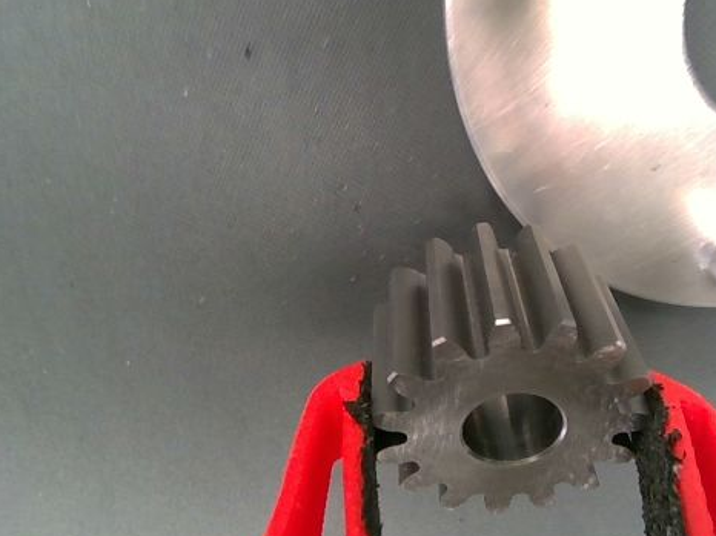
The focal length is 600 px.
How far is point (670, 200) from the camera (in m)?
0.127
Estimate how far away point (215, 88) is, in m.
0.116
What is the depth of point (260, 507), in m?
0.173
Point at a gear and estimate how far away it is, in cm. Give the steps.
Pixel: (512, 377)
Edge pixels: (374, 367), (646, 367)
Apparent size = 646 − 374 = 272 px
Real size ≈ 3.9 cm
Depth = focal length × real size / apparent size = 600 × 3.9 / 272 = 8.6 cm
